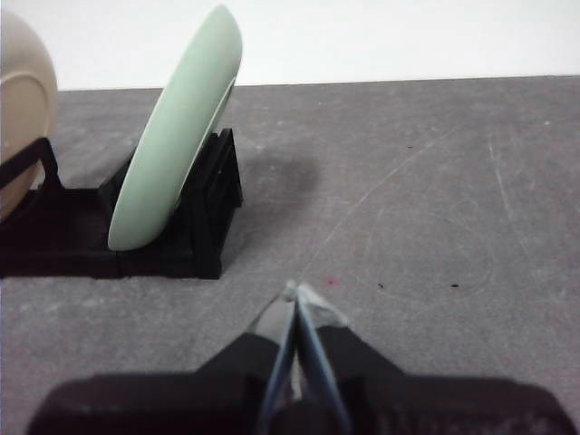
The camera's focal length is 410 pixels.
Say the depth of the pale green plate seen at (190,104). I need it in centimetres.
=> 23.2
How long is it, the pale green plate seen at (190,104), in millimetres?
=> 171
